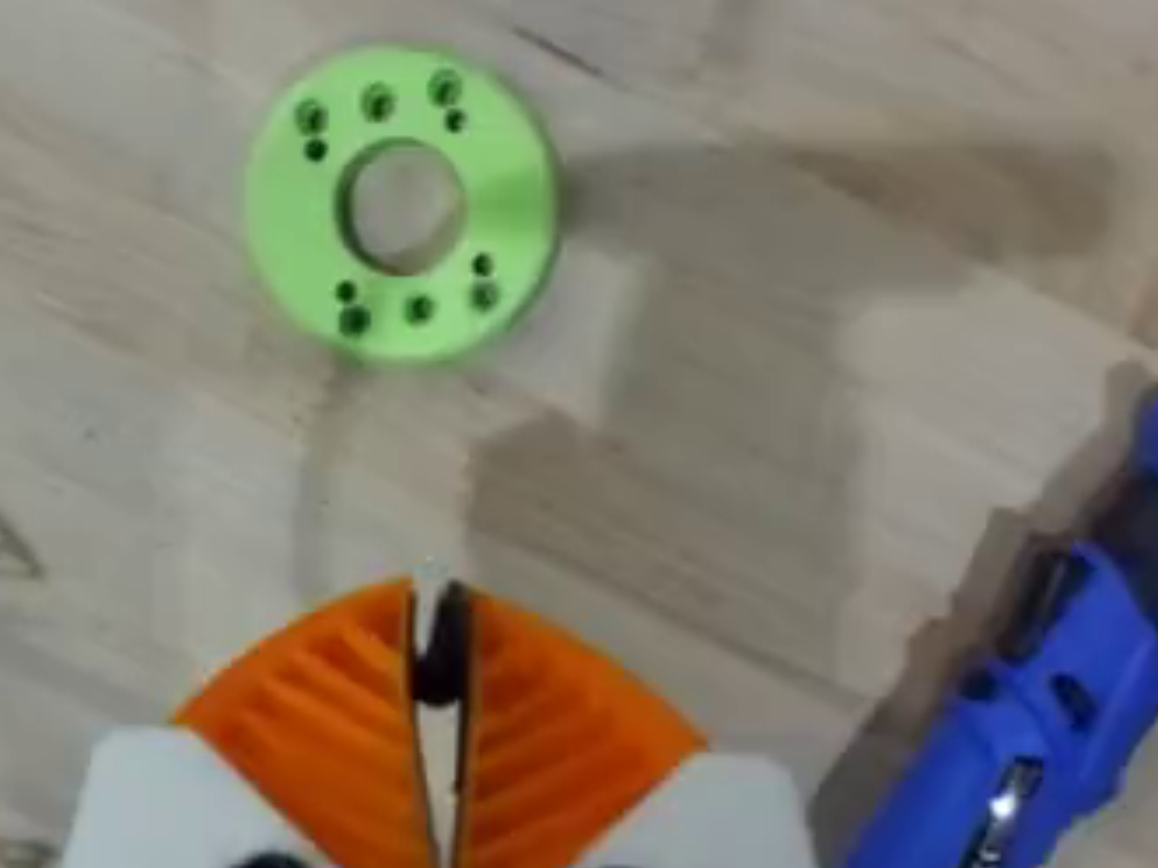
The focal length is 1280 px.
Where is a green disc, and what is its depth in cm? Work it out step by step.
Pixel: (386, 96)
Edge pixels: (260, 134), (545, 276)
Size in the image = sqrt((545 - 260)^2 + (276 - 134)^2) = 318 px
Real size: about 8.9 cm
Distance = focal length * real size / size in the image = 1280 * 8.9 / 318 = 35.8 cm
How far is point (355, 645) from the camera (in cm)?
17.7
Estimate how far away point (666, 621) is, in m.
0.399
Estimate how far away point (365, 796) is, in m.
0.160
